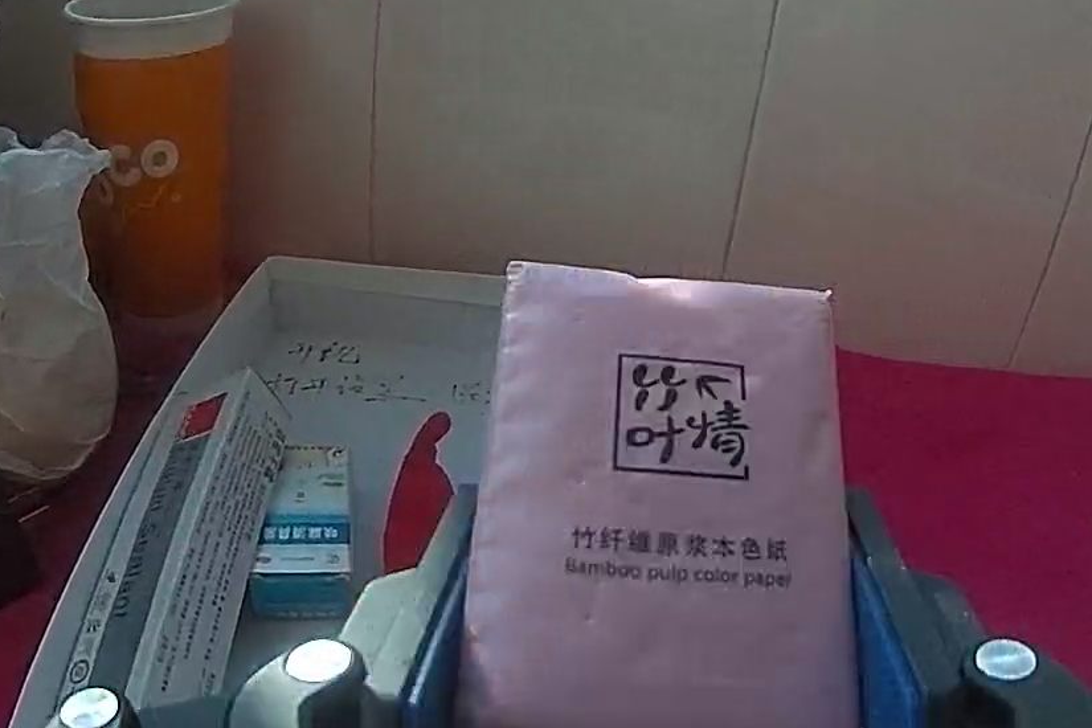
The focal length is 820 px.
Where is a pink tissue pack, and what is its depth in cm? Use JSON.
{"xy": [658, 597], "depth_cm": 9.2}
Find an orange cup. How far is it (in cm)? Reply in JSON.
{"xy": [151, 48], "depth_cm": 28.8}
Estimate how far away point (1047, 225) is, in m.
0.45
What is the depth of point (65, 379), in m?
0.24
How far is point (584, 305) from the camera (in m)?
0.12
